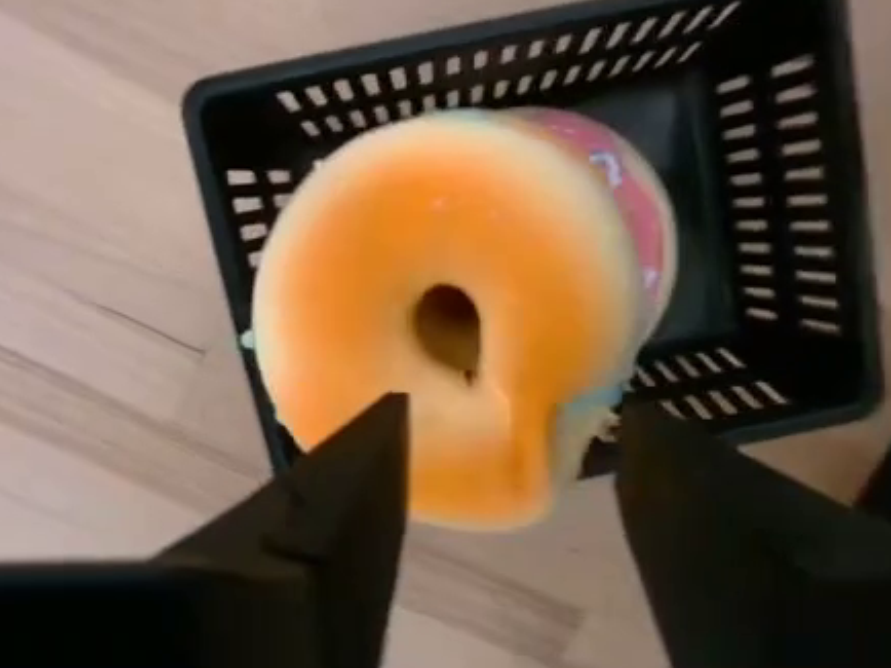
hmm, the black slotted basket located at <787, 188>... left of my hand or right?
Right.
